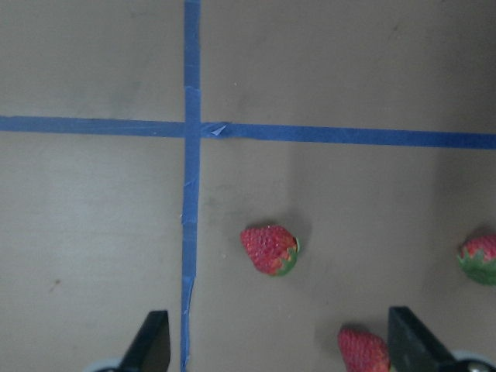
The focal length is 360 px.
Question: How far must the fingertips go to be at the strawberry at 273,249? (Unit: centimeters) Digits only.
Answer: 6

